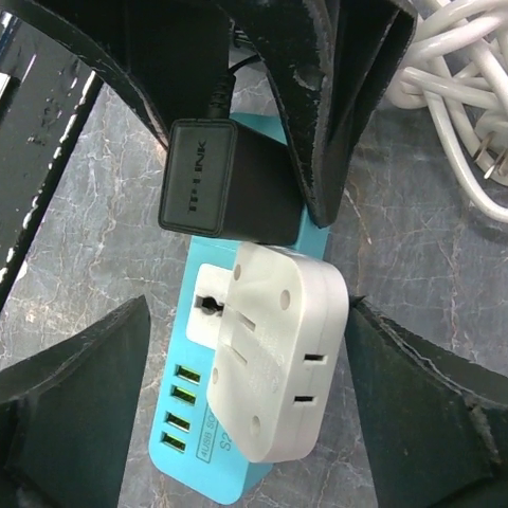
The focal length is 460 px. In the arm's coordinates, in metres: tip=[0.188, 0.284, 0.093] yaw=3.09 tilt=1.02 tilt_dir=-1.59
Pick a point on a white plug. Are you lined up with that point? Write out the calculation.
White plug: pixel (285, 311)
Where the gripper would land, going straight down: (246, 307)
Offset right in the picture ≈ 0.012 m
Offset up in the picture ≈ -0.002 m
Picture right, in the arm's axes = (cos(yaw), sin(yaw)) = (cos(3.09), sin(3.09)) = (-0.999, 0.052)
Picture up, in the arm's axes = (-sin(yaw), cos(yaw)) = (-0.052, -0.999)
Move = offset right × picture right + offset up × picture up = 0.012 × (-0.999, 0.052) + (-0.002) × (-0.052, -0.999) = (-0.012, 0.003) m
Target = tip + move = (0.188, 0.284) + (-0.012, 0.003) = (0.176, 0.287) m
Length of the move = √((-0.012)² + 0.003²) = 0.012 m
Lined up (within 0.02 m)? 0.012 < 0.02, so yes
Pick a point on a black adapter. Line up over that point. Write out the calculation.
Black adapter: pixel (232, 198)
Where the gripper would land, going straight down: (246, 307)
Offset right in the picture ≈ -0.003 m
Offset up in the picture ≈ 0.031 m
Picture right, in the arm's axes = (cos(yaw), sin(yaw)) = (cos(3.09), sin(3.09)) = (-0.999, 0.052)
Picture up, in the arm's axes = (-sin(yaw), cos(yaw)) = (-0.052, -0.999)
Move = offset right × picture right + offset up × picture up = -0.003 × (-0.999, 0.052) + 0.031 × (-0.052, -0.999) = (0.001, -0.031) m
Target = tip + move = (0.188, 0.284) + (0.001, -0.031) = (0.189, 0.253) m
Length of the move = √(0.001² + (-0.031)²) = 0.031 m
Already lined up (within 0.02 m)? 0.031 ≥ 0.02, so no
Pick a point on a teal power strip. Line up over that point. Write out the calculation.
Teal power strip: pixel (195, 454)
Where the gripper would land, going straight down: (246, 307)
Offset right in the picture ≈ -0.024 m
Offset up in the picture ≈ -0.059 m
Picture right, in the arm's axes = (cos(yaw), sin(yaw)) = (cos(3.09), sin(3.09)) = (-0.999, 0.052)
Picture up, in the arm's axes = (-sin(yaw), cos(yaw)) = (-0.052, -0.999)
Move = offset right × picture right + offset up × picture up = -0.024 × (-0.999, 0.052) + (-0.059) × (-0.052, -0.999) = (0.027, 0.058) m
Target = tip + move = (0.188, 0.284) + (0.027, 0.058) = (0.215, 0.342) m
Length of the move = √(0.027² + 0.058²) = 0.064 m
Already lined up (within 0.02 m)? 0.064 ≥ 0.02, so no
